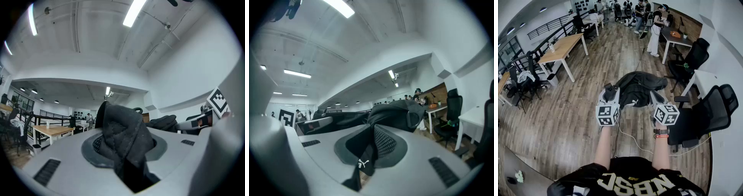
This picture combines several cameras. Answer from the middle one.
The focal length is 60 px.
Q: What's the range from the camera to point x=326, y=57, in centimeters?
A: 155.7 centimeters
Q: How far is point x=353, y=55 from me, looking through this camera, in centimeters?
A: 183.9 centimeters
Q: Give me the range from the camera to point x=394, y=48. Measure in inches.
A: 46.1 inches
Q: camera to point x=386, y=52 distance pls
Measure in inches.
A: 50.1 inches
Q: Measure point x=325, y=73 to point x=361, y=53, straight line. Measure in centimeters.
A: 208.8 centimeters
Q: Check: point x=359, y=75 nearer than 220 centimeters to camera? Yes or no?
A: yes
